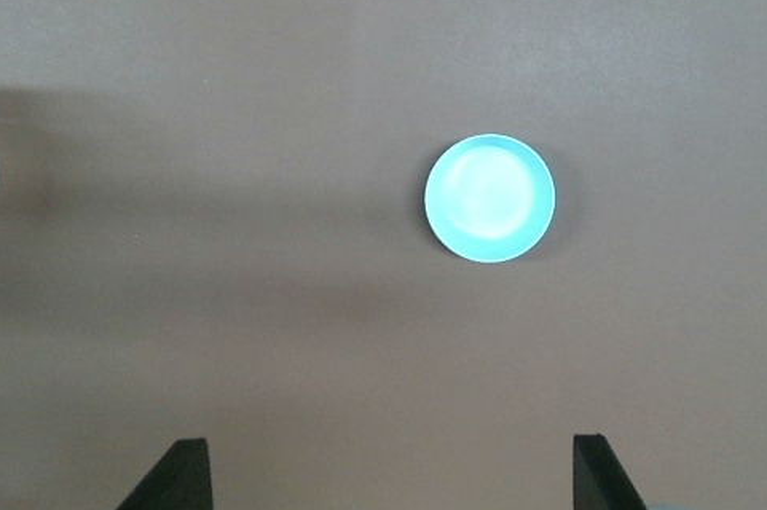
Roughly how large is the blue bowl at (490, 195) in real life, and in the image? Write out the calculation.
Real span ~ 12.2 cm
Edge pixels: (424, 198), (554, 198)
Span in the image = 554 - 424 = 130 px
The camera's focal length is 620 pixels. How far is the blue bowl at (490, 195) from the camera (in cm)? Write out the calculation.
Depth = focal length * real span / span in the image = 620 * 12.2 / 130 = 58.2 cm
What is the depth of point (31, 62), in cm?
61.0
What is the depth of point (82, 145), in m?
0.624
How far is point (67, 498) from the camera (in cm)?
70.1
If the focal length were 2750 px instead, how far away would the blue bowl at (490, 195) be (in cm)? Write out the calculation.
Depth = focal length * real span / span in the image = 2750 * 12.2 / 130 = 258.1 cm
